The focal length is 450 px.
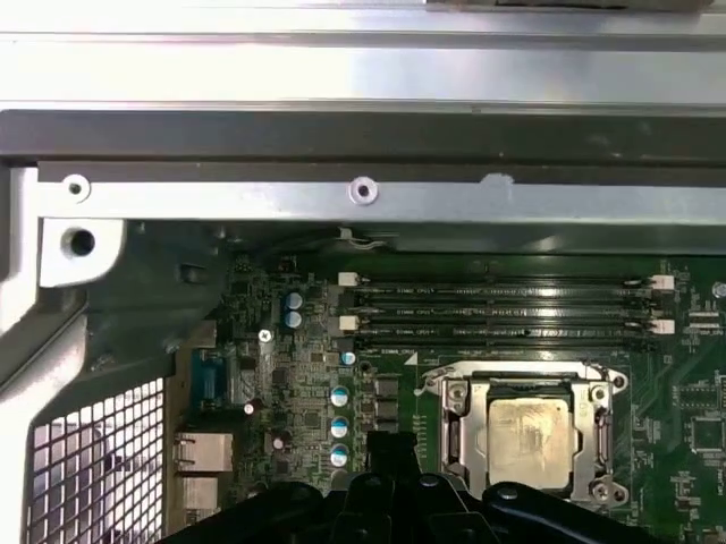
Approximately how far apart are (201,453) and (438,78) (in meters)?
0.228

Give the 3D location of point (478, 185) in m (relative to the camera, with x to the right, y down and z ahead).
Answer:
(0.020, -0.016, 0.077)

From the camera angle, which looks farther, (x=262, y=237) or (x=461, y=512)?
(x=262, y=237)

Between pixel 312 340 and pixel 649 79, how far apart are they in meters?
0.238

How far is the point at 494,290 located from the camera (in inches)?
8.78

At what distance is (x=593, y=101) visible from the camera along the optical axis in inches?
9.96

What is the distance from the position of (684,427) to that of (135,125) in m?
0.267

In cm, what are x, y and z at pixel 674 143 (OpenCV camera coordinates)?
(5.4, -2.3, 7.6)

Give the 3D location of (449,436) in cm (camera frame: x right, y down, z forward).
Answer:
(4.4, 7.8, 21.9)

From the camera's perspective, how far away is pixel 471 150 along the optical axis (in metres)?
0.076

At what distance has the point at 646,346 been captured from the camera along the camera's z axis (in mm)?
218

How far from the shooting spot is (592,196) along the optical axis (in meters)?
0.077

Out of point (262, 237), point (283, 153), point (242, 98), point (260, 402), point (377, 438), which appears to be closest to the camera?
point (283, 153)

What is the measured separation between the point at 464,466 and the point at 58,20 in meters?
0.326

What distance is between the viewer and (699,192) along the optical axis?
3.02 inches

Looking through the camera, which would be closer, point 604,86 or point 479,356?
point 479,356

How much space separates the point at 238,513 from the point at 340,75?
0.748ft

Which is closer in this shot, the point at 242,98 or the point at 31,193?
the point at 31,193

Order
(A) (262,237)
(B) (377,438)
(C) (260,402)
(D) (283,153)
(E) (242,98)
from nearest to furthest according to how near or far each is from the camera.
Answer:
(D) (283,153), (B) (377,438), (A) (262,237), (C) (260,402), (E) (242,98)

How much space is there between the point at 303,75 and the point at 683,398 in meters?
0.262

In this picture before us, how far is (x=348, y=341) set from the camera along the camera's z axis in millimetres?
210

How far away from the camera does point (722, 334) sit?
22.3cm

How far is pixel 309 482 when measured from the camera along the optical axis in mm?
221
